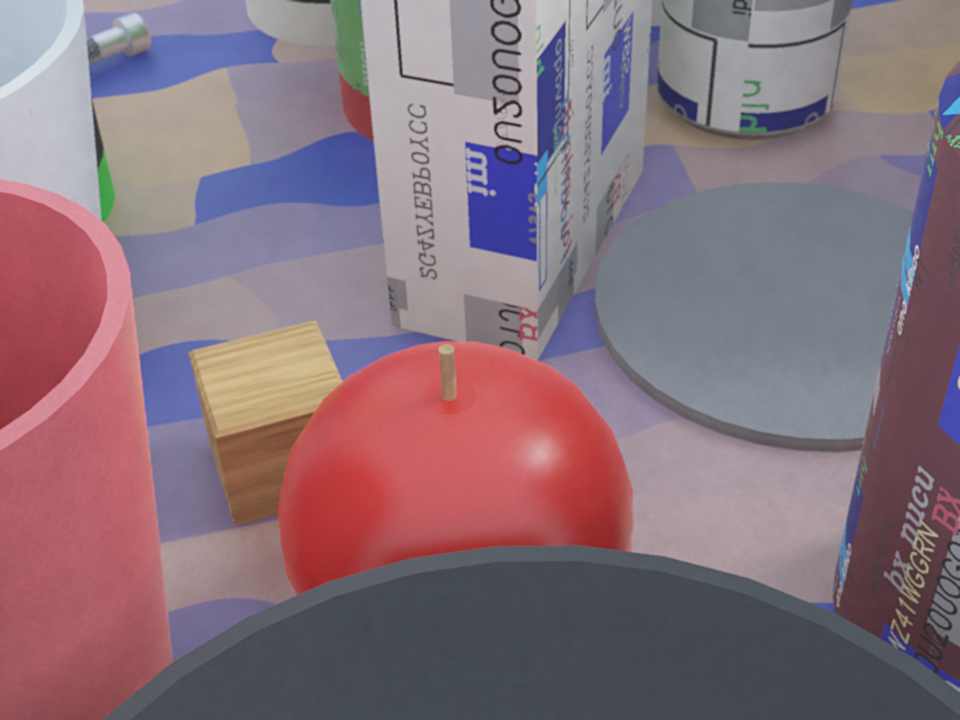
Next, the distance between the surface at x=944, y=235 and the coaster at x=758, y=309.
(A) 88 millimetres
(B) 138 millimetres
B
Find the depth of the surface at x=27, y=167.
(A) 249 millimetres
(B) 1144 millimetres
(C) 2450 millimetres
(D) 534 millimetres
A
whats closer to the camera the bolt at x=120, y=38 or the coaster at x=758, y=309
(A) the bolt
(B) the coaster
B
